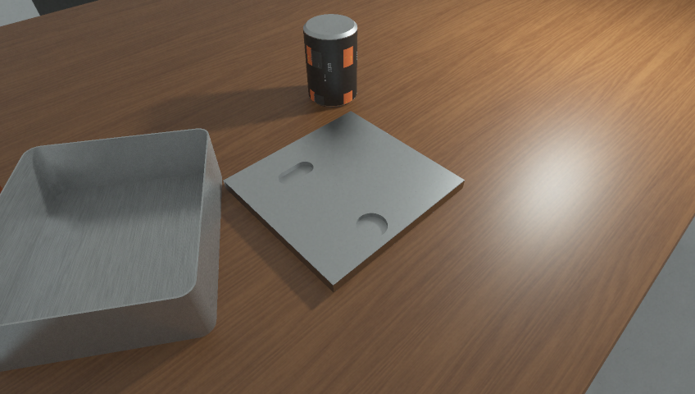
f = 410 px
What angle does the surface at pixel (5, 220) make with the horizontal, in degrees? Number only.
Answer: 90
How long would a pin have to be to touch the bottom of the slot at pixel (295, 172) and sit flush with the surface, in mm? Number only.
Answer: 6
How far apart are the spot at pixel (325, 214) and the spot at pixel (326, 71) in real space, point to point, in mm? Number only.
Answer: 226
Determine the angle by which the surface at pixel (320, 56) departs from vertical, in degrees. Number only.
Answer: 0
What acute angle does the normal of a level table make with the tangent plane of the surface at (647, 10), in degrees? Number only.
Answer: 90
